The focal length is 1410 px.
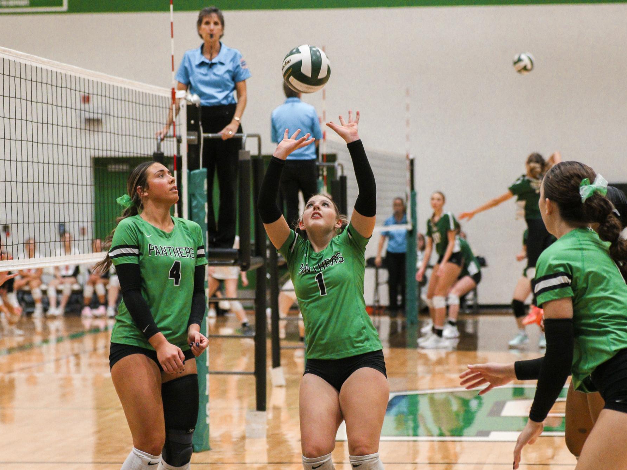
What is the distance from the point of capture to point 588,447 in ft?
13.5

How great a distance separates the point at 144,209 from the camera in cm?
629

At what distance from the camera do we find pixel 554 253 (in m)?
4.29

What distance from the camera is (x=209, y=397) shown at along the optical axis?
12046 mm

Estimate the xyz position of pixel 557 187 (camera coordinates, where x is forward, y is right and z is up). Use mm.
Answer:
(4533, 786, 152)

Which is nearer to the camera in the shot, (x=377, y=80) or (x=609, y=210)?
(x=609, y=210)

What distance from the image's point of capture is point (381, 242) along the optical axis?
75.3 feet

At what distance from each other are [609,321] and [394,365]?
402 inches

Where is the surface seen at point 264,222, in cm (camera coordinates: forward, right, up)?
(608, -21, 5)

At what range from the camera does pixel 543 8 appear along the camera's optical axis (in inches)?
931

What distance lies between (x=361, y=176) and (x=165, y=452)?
148 centimetres

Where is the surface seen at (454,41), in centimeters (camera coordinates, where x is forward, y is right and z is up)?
(2398, 241, 330)

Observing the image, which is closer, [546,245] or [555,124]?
[546,245]

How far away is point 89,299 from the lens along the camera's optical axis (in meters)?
23.7

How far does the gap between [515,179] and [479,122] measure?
1.15 m

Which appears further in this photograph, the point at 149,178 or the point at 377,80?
the point at 377,80

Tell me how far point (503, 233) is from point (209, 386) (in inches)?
455

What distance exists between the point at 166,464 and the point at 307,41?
62.4 ft

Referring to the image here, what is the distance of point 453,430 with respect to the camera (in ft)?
31.5

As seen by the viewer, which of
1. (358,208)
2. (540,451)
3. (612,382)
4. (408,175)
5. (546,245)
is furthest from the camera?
(408,175)

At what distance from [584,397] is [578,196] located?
46.1 inches

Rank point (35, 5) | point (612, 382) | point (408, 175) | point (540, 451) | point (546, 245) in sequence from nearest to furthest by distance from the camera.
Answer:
1. point (612, 382)
2. point (540, 451)
3. point (546, 245)
4. point (408, 175)
5. point (35, 5)

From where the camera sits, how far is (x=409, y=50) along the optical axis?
24.3m
